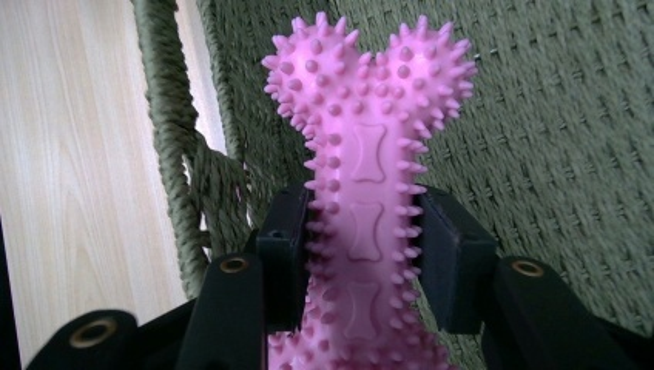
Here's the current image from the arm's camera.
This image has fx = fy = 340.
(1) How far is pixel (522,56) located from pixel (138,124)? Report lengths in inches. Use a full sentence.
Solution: The distance of pixel (522,56) from pixel (138,124) is about 10.2 inches.
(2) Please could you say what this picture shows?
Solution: The picture shows a spiky pink bone-shaped toy between the dark jaws of a gripper, with a green woven surface behind it.
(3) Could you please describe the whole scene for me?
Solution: A pink, bone-shaped toy covered in small spikes is positioned between the two dark jaws of a gripper. Behind it is a green woven surface with a rope-like edge, and a pale wood-grain surface is visible on the left.
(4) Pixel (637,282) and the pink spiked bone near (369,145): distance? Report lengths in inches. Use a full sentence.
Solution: A string stretched from pixel (637,282) to the pink spiked bone near (369,145) would measure 7.1 inches.
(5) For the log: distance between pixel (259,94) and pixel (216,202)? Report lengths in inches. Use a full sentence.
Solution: As the crow flies, pixel (259,94) to pixel (216,202) is 4.1 inches.
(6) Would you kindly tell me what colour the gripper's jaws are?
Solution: The gripper's jaws are black.
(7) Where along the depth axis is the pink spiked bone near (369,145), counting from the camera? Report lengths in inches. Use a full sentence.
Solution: From the viewpoint of this photo, the pink spiked bone near (369,145) is 3.2 inches away.
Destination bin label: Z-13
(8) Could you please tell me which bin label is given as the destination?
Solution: Bin Z-13
